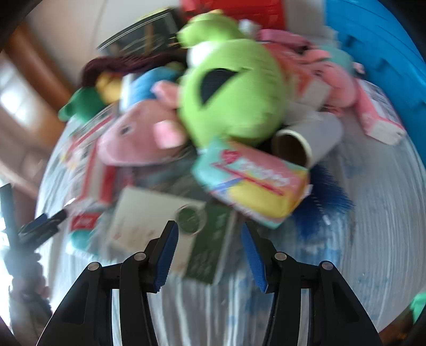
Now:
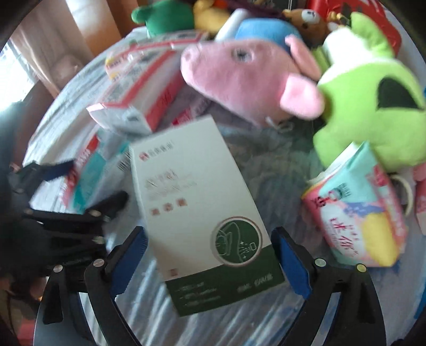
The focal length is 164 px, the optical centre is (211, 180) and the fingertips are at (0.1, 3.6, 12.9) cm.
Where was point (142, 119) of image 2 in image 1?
[100, 201]
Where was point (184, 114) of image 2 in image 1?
[124, 180]
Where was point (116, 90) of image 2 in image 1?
[77, 186]
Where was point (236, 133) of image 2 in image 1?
[157, 176]
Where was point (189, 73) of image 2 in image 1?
[109, 156]
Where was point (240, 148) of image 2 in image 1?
[163, 184]
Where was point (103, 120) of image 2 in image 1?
[78, 207]
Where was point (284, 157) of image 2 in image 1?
[192, 175]
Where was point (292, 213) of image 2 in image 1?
[211, 202]
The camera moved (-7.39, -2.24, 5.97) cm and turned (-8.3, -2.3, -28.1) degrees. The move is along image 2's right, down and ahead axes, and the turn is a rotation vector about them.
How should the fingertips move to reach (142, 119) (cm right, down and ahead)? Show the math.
In image 1: (100, 201)
Lens distortion: too large to triangulate
Depth by eye ~ 14.1 cm
Right of the camera ~ -6.7 cm
Down from the camera ~ -5.8 cm
From the fingertips = (right, down, depth) - fingertips = (-6.7, -5.8, 14.1) - (0.1, 3.6, 12.9) = (-6.8, -9.4, 1.2) cm
If I closed now, would that point be between the fingertips? no
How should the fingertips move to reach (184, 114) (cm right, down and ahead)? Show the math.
In image 1: (124, 180)
Lens distortion: too large to triangulate
Depth by eye ~ 17.4 cm
Right of the camera ~ -3.1 cm
Down from the camera ~ -7.5 cm
From the fingertips = (right, down, depth) - fingertips = (-3.1, -7.5, 17.4) - (0.1, 3.6, 12.9) = (-3.2, -11.1, 4.5) cm
If I closed now, would that point be between the fingertips? no
